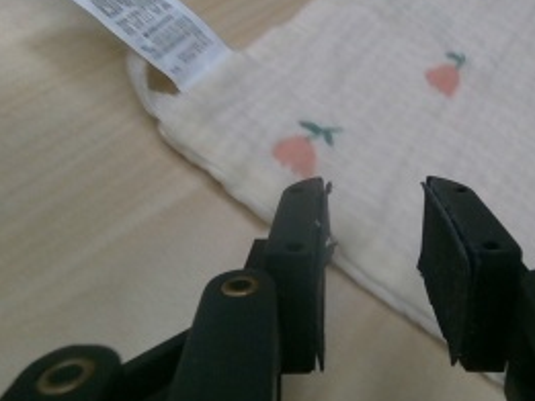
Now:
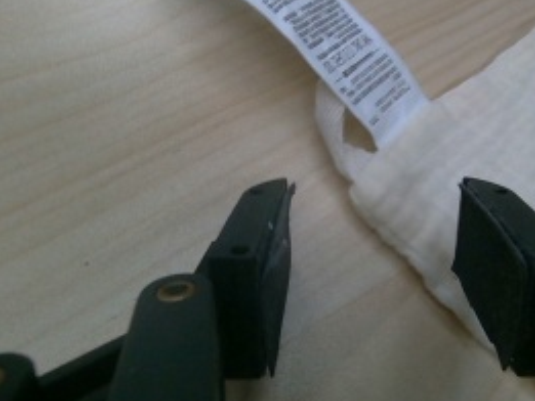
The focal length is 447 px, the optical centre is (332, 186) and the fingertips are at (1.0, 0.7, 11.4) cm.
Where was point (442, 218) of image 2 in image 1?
[236, 136]
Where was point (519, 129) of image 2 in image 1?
[315, 64]
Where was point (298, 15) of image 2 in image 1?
out of view
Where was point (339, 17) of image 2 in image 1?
out of view
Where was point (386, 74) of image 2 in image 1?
[187, 32]
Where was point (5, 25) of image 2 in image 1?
out of view
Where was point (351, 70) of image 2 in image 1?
[151, 31]
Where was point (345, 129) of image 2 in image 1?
[150, 80]
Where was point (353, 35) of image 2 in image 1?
[152, 3]
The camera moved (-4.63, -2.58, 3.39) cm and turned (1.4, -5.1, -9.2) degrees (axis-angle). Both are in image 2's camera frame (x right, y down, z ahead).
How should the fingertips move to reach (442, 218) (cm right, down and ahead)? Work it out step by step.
Same point in image 1: (236, 136)
Lens distortion: small
With the camera's turn undone = (236, 136) rotated by (-1.4, 5.1, 9.2) degrees = (285, 136)
Disparity in x = 285 - 442 = -157 px
Pixels from centre = 285 - 332 = -47 px
Depth = (focal length * move right - pixels from centre * move ahead) / disparity = (447 * (-4.63) - (-47) * 3.39) / (-157) = (-2069.61 - (-159.33)) / (-157) = -1910.28 / (-157) = 12.2 cm
Right of the camera = (x - centre x) * depth / focal length = (442 - 332) * 12.2 / 447 = 3.0 cm
Down from the camera = (y - centre y) * depth / focal length = (218 - 186) * 12.2 / 447 = 0.9 cm
Offset = (right, down, depth) - fingertips = (3.0, 0.9, 12.2) - (1.0, 0.7, 11.4) = (2.0, 0.2, 0.8) cm
Would the fingertips close on that exact spot? maybe
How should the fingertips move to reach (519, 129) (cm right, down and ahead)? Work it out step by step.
Same point in image 1: (315, 64)
Lens distortion: small
With the camera's turn undone = (315, 64) rotated by (-1.4, 5.1, 9.2) degrees = (373, 77)
Disparity in x = 373 - 519 = -146 px
Pixels from centre = 373 - 332 = 41 px
Depth = (focal length * move right - pixels from centre * move ahead) / disparity = (447 * (-4.63) - 41 * 3.39) / (-146) = (-2069.61 - 138.99) / (-146) = -2208.6 / (-146) = 15.1 cm
Right of the camera = (x - centre x) * depth / focal length = (519 - 332) * 15.1 / 447 = 6.3 cm
Down from the camera = (y - centre y) * depth / focal length = (129 - 186) * 15.1 / 447 = -1.9 cm
Offset = (right, down, depth) - fingertips = (6.3, -1.9, 15.1) - (1.0, 0.7, 11.4) = (5.3, -2.6, 3.7) cm
Would the fingertips close on that exact spot? no
